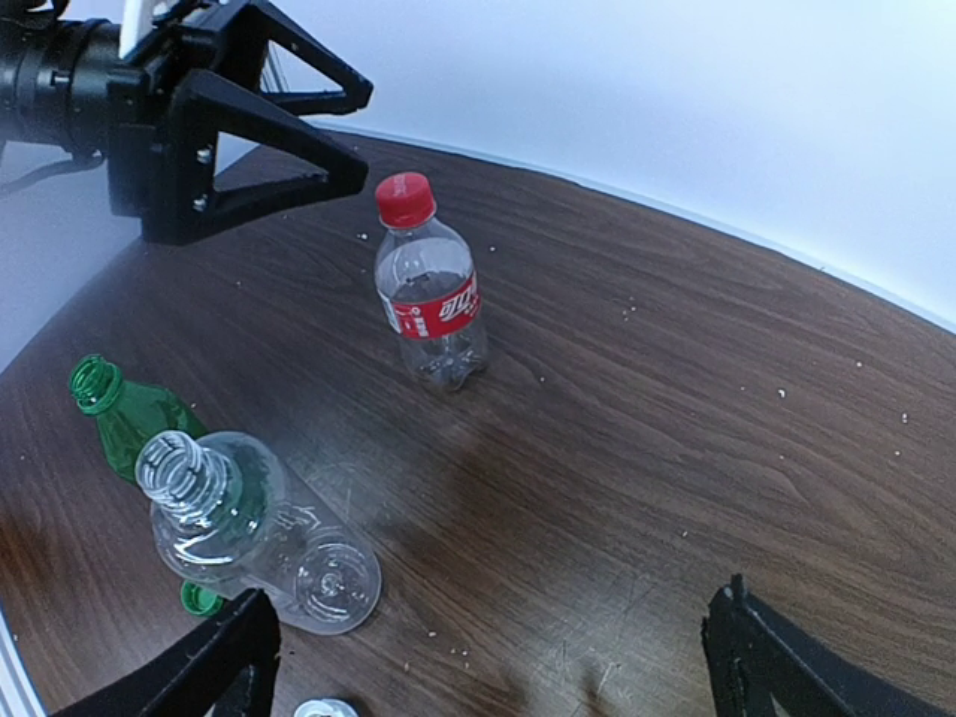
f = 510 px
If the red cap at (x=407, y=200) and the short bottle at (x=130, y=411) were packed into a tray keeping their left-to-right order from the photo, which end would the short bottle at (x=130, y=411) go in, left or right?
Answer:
left
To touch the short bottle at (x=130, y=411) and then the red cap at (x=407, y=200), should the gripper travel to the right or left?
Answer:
right
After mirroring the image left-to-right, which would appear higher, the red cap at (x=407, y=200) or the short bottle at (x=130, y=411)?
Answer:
the red cap
